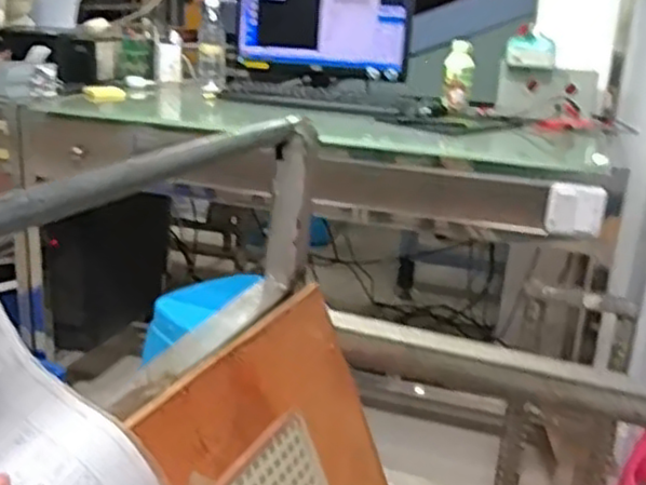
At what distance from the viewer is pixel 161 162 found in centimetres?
58.7

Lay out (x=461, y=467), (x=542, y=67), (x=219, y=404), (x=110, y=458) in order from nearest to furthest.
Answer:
(x=110, y=458) < (x=219, y=404) < (x=542, y=67) < (x=461, y=467)

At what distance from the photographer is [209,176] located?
7.631 ft

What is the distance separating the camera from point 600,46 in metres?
1.80

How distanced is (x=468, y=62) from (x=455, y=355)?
102.0 cm

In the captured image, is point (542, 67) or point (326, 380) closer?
point (326, 380)

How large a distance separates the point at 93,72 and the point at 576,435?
1.47m

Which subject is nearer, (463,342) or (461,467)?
(463,342)

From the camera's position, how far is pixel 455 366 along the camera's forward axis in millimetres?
872

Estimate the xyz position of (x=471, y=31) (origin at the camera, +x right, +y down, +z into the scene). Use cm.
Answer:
(42.4, -60.3, 215.6)

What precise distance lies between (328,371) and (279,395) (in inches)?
4.63

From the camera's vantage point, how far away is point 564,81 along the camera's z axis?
163.6 centimetres

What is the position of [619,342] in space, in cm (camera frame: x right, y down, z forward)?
(49.9, 16.9, 128.0)

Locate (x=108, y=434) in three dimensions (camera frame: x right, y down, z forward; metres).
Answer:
(-0.163, 0.146, 0.564)

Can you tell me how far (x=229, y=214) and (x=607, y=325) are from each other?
4.583 feet

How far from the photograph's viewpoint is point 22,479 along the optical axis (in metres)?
0.50

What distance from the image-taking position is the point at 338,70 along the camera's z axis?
71.65 inches

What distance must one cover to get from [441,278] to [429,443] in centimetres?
65.5

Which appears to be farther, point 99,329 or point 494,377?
point 99,329

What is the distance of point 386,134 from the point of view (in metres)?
1.61

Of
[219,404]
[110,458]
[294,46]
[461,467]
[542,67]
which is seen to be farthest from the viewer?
[461,467]

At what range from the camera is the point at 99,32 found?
2.02 m

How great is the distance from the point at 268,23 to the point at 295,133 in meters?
1.12
